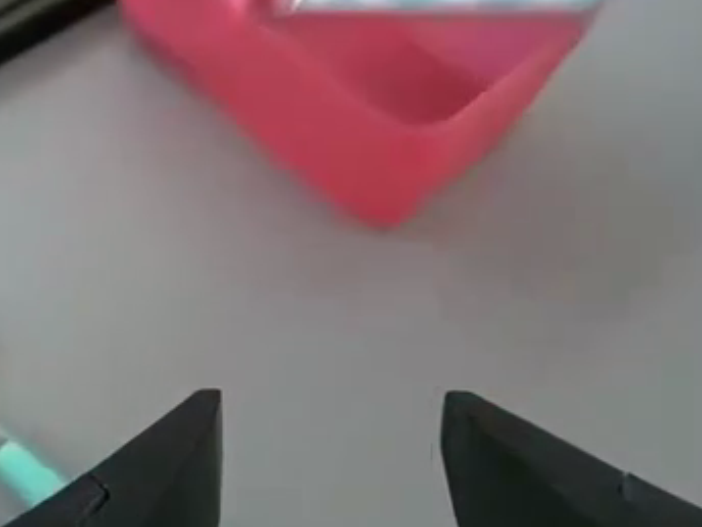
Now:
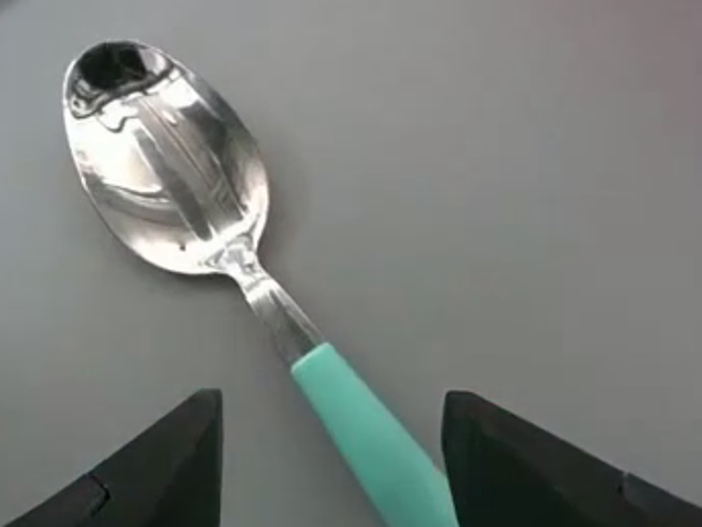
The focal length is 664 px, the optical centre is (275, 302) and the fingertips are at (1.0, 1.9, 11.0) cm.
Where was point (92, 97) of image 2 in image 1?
out of view
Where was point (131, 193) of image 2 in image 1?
out of view
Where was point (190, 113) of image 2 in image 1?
out of view
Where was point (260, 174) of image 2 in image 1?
out of view
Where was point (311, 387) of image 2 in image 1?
[6, 473]
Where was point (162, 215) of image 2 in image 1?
out of view
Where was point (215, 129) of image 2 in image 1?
out of view
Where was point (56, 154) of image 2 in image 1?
out of view
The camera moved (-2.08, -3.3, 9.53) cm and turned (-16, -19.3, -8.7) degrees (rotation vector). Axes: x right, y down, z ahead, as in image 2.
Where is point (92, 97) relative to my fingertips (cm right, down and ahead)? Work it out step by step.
Match in image 1: out of view, so can't triangulate
Depth: about 14.7 cm
Right of the camera = (x - centre x) * depth / focal length = (92 - 275) * 14.7 / 664 = -4.1 cm
Down from the camera = (y - centre y) * depth / focal length = (97 - 302) * 14.7 / 664 = -4.5 cm
From the fingertips = (right, down, depth) - fingertips = (-4.1, -4.5, 14.7) - (1.0, 1.9, 11.0) = (-5.1, -6.4, 3.7) cm
Would closing now pinch that exact spot? no
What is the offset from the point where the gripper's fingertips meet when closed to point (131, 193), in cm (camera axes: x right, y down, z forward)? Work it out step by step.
Match in image 1: out of view, so can't triangulate
Depth: about 14.4 cm
Right of the camera = (x - centre x) * depth / focal length = (131 - 275) * 14.4 / 664 = -3.1 cm
Down from the camera = (y - centre y) * depth / focal length = (193 - 302) * 14.4 / 664 = -2.4 cm
From the fingertips = (right, down, depth) - fingertips = (-3.1, -2.4, 14.4) - (1.0, 1.9, 11.0) = (-4.1, -4.3, 3.4) cm
Would closing now pinch that exact spot? no
